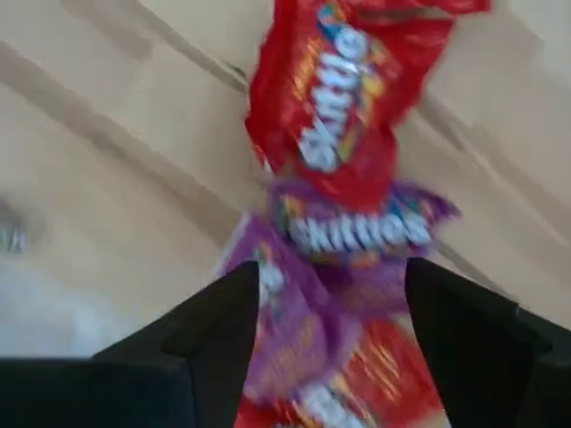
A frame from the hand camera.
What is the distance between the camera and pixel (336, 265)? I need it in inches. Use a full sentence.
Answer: The distance from the camera to pixel (336, 265) comes out to 6.0 inches.
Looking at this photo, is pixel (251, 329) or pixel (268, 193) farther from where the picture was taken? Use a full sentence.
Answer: In terms of distance to the camera, between pixel (251, 329) and pixel (268, 193) the larger belongs to pixel (268, 193).
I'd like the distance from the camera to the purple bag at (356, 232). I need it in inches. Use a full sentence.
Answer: The camera is separated from the purple bag at (356, 232) by 5.8 inches.
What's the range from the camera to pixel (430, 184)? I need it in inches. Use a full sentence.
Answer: The distance from the camera to pixel (430, 184) comes out to 6.4 inches.
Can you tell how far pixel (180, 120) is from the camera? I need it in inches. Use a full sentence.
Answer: Along the camera's viewing axis, pixel (180, 120) is 6.1 inches out.
